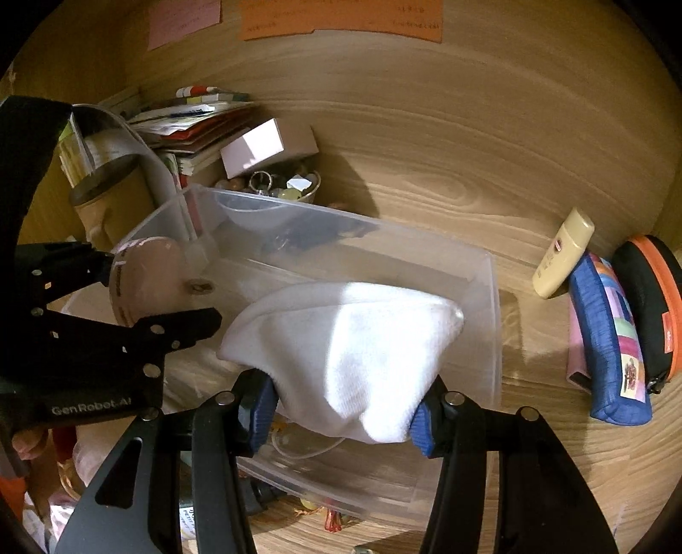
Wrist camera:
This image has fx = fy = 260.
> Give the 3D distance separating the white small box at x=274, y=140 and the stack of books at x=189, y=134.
About 3.0 inches
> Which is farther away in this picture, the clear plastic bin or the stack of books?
The clear plastic bin
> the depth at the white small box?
About 7.7 inches
